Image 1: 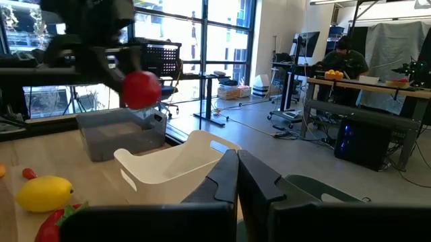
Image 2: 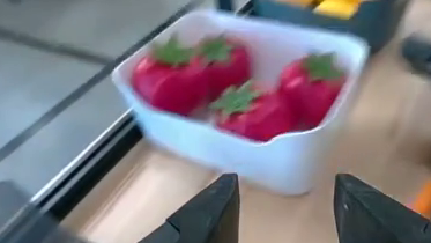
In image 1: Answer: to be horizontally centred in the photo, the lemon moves right.
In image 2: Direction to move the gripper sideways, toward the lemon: right.
